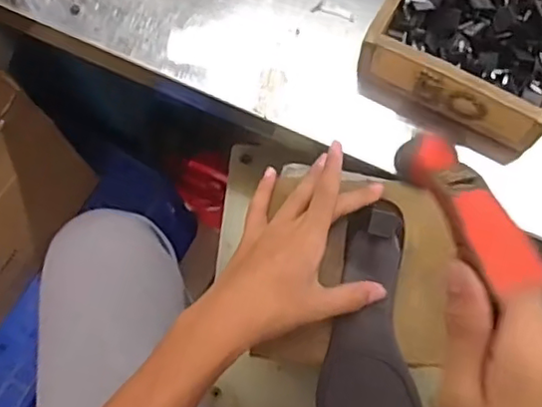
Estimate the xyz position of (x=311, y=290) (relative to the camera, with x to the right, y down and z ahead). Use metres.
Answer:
(0.031, 0.065, 0.472)

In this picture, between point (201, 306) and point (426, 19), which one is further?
point (426, 19)

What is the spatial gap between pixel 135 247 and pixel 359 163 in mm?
236

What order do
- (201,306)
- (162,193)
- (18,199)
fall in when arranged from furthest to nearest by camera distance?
(162,193) → (18,199) → (201,306)

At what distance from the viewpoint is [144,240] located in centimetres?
63.2

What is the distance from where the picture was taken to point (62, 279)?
1.956 feet

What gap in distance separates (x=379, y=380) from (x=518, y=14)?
13.68 inches

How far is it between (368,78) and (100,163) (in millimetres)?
680

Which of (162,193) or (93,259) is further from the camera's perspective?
(162,193)

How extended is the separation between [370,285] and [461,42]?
0.802ft

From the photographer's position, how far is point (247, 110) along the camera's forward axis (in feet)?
1.961

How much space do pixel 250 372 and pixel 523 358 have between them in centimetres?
41.1

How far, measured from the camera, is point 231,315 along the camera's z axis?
0.453 m

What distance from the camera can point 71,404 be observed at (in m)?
0.540

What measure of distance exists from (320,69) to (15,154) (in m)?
0.457

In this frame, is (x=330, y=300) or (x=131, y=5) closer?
(x=330, y=300)

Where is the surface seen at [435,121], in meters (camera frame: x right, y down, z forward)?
(0.157, -0.079, 0.578)

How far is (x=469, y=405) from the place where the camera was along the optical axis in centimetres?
28.2

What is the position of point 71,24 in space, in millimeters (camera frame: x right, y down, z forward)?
(-202, -183, 633)

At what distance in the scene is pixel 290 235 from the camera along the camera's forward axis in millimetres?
478

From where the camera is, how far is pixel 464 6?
1.833 feet

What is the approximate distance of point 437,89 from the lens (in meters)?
0.551

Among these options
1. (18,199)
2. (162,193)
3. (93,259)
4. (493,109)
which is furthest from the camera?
(162,193)
